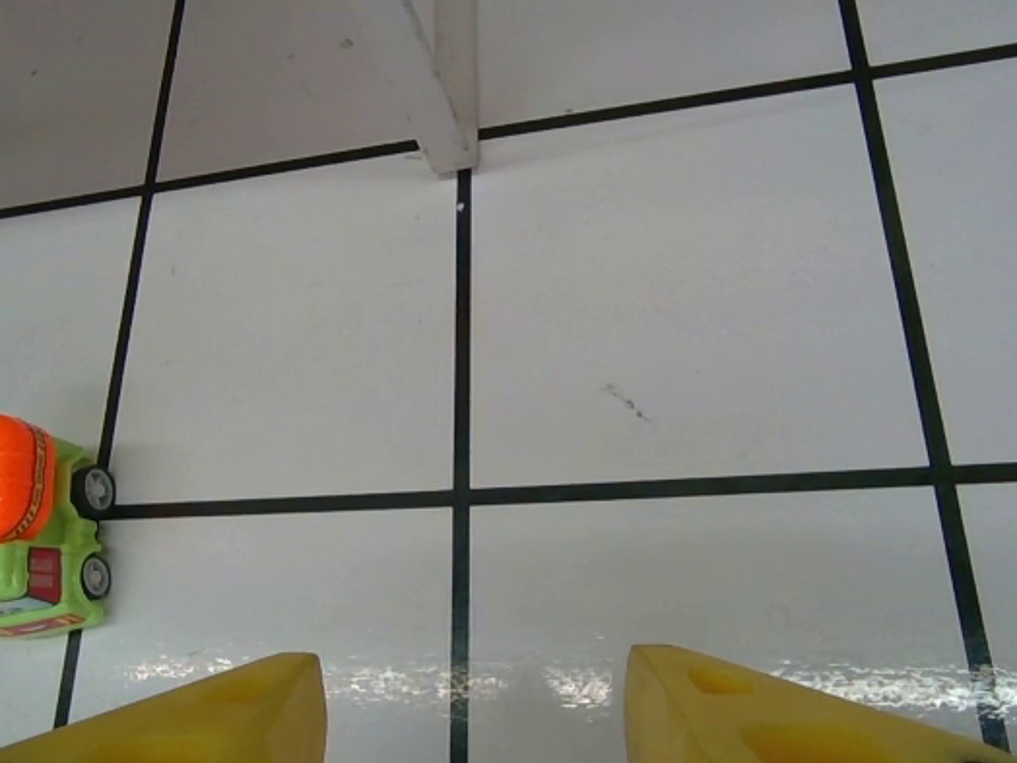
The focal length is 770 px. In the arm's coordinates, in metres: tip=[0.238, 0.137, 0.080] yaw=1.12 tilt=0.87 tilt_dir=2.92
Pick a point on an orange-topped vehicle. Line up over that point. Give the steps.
Orange-topped vehicle: pixel (18, 496)
Where the gripper would land: (563, 698)
Error right in the picture: about -0.114 m
Error up in the picture: about 0.044 m
Picture right, in the arm's axes = (cos(yaw), sin(yaw)) = (cos(1.12), sin(1.12)) = (0.436, 0.900)
Picture up, in the arm's axes = (-sin(yaw), cos(yaw)) = (-0.900, 0.436)
Move = error right * picture right + error up * picture up = -0.114 * (0.436, 0.900) + 0.044 * (-0.900, 0.436) = (-0.089, -0.083) m
New position = tip + move = (0.238, 0.137) + (-0.089, -0.083) = (0.149, 0.054) m
Distance to move = sqrt((-0.089)^2 + (-0.083)^2) = 0.122 m
Lined up before moving (within 0.02 m)? 0.122 >= 0.02, so no
